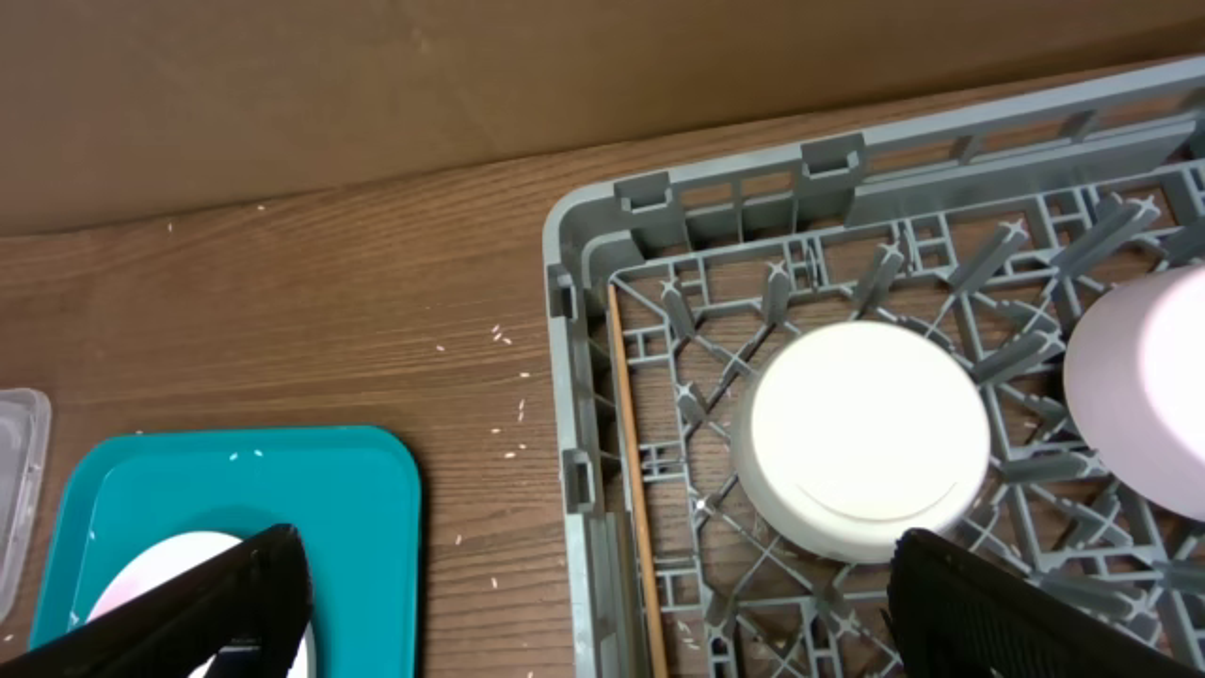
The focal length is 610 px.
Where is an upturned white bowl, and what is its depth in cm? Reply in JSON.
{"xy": [867, 437], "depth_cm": 26.3}
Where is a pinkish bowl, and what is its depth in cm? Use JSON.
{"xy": [1140, 377], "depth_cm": 24.8}
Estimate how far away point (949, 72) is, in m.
0.38
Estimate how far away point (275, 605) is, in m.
0.09
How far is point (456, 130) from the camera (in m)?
0.43
